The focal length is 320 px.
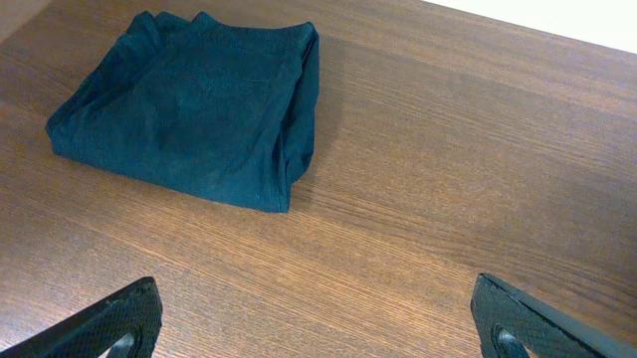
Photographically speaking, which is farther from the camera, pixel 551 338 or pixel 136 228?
pixel 136 228

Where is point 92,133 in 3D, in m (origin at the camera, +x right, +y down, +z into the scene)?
(-0.247, -0.050, 0.347)

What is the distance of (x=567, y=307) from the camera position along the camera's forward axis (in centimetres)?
31.0

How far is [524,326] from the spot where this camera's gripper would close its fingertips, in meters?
0.05

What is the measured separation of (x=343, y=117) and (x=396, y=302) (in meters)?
0.23

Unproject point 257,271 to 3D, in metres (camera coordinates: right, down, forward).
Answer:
(-0.061, 0.090, 0.315)

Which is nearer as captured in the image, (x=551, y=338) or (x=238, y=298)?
(x=551, y=338)

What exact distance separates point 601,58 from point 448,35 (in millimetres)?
232

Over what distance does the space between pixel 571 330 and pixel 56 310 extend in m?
0.38

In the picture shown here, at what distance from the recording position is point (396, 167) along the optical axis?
37.8 centimetres

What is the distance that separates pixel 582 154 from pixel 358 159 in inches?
11.14

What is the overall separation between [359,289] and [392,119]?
216 mm

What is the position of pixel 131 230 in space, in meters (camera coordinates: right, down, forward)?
(-0.193, 0.052, 0.329)

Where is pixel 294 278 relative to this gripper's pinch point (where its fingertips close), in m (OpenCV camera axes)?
(-0.024, 0.062, 0.218)

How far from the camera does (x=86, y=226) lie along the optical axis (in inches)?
12.96

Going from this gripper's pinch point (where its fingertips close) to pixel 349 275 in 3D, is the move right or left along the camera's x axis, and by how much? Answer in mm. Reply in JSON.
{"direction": "right", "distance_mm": 30}

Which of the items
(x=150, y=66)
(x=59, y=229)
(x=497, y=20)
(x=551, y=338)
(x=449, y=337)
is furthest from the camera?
(x=497, y=20)

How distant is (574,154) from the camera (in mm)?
398

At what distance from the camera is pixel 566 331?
62 millimetres

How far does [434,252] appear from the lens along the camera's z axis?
33.2 cm

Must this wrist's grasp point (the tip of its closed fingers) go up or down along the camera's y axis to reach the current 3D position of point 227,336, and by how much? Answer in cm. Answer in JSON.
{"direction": "down", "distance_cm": 10.6}

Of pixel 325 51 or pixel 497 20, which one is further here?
pixel 497 20

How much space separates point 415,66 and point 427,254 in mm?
274

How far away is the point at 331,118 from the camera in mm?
409

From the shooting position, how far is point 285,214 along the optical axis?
34.4 centimetres

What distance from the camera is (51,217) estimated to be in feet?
1.09

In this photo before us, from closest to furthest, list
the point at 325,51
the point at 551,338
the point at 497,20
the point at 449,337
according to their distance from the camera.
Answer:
the point at 551,338, the point at 449,337, the point at 325,51, the point at 497,20
